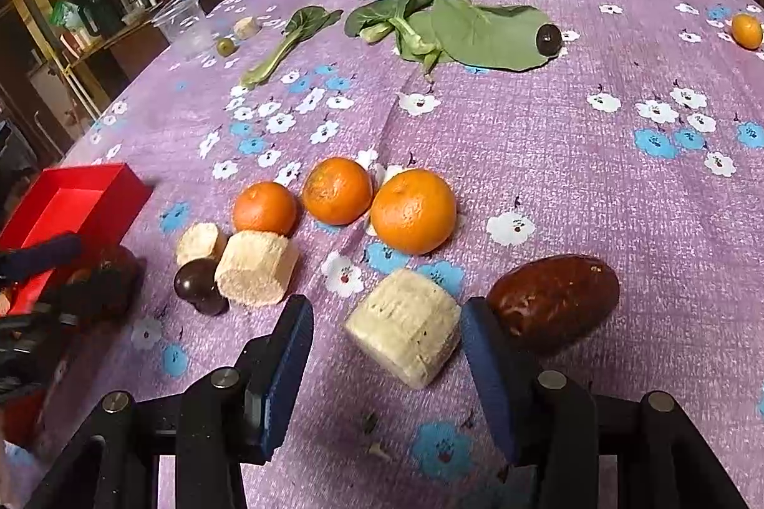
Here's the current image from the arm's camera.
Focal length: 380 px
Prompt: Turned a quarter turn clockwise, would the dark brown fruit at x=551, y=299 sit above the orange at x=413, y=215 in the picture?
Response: no

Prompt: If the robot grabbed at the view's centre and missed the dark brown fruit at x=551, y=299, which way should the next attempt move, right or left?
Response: right

